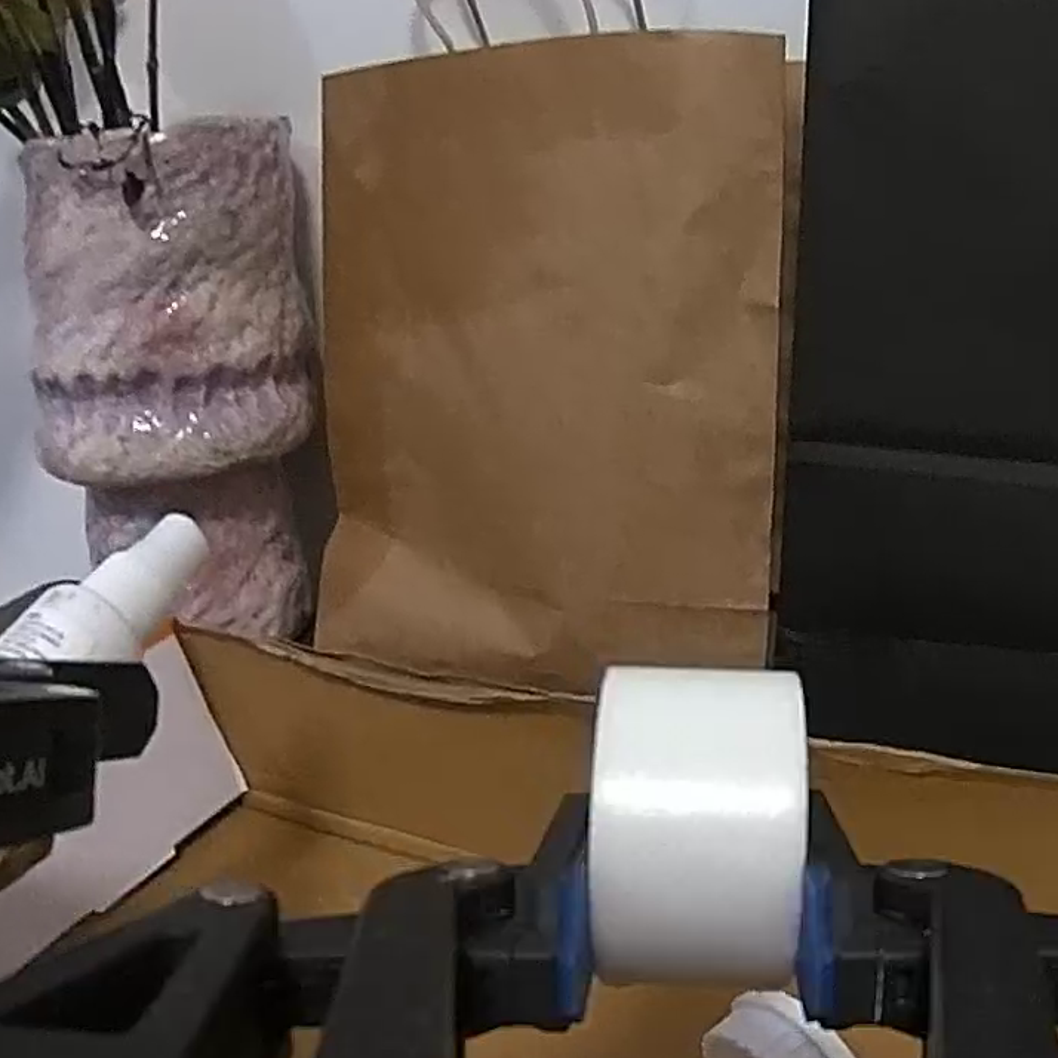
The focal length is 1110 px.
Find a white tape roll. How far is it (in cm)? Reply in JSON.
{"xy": [694, 851], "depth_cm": 11.5}
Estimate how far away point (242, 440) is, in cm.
42.1
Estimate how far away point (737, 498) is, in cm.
40.5
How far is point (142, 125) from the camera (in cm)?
36.4
